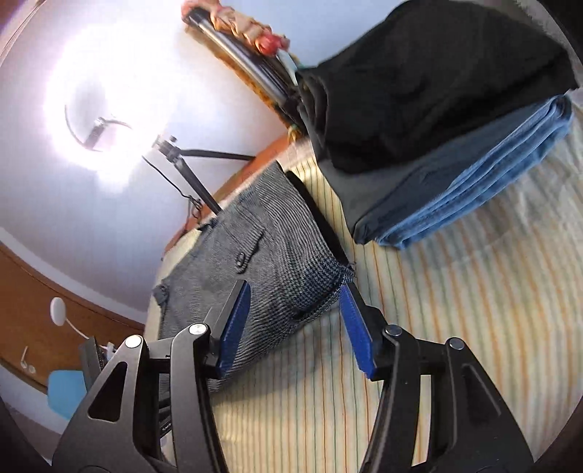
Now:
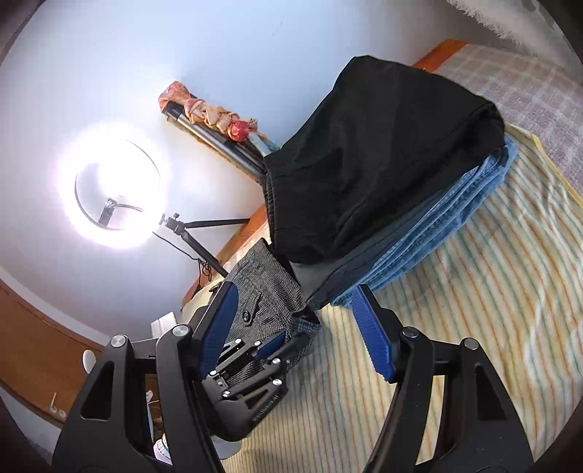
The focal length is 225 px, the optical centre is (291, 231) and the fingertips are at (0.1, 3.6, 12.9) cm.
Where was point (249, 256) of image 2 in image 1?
[255, 183]
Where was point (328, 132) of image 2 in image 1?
[383, 47]
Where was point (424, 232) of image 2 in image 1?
[503, 159]
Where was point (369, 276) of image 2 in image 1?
[441, 200]
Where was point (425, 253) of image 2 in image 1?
[505, 182]
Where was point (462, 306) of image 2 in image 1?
[548, 256]
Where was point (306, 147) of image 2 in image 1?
[356, 57]
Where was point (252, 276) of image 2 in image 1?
[256, 209]
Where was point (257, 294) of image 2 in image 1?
[259, 230]
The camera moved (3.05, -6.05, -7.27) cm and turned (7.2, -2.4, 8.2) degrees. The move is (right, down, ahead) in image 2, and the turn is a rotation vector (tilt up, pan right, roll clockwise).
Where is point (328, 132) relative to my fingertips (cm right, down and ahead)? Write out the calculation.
Match in image 1: (383, 47)
Lens distortion: too large to triangulate
Estimated depth ≈ 24.7 cm
Right of the camera ≈ 4.3 cm
Down from the camera ≈ -11.7 cm
Offset = (right, down, depth) − fingertips = (4.3, -11.7, 24.7) − (0.1, 3.6, 12.9) = (4.2, -15.3, 11.8) cm
Would closing now pinch that exact spot? no
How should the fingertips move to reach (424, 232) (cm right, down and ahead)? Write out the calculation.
Match in image 1: (503, 159)
Lens distortion: too large to triangulate
Estimated depth ≈ 16.7 cm
Right of the camera ≈ 11.3 cm
Down from the camera ≈ 0.1 cm
Offset = (right, down, depth) − fingertips = (11.3, 0.1, 16.7) − (0.1, 3.6, 12.9) = (11.2, -3.5, 3.8) cm
Would closing now pinch that exact spot? no
